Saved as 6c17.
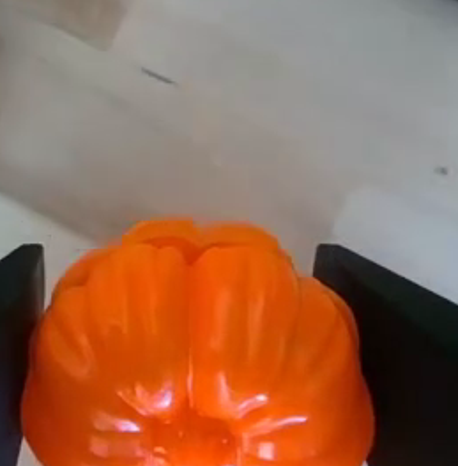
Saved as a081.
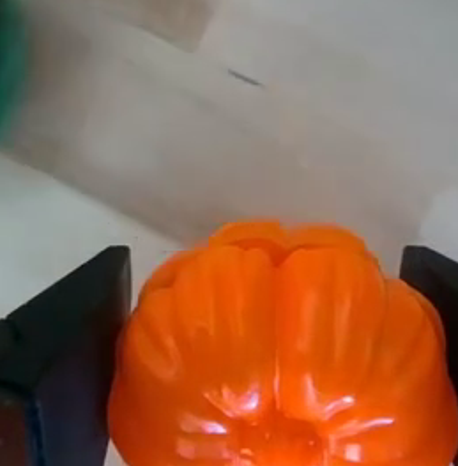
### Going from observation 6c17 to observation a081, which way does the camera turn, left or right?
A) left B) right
A

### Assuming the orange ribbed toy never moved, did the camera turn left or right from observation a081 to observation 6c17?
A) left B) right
B

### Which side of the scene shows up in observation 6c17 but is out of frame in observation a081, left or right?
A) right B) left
A

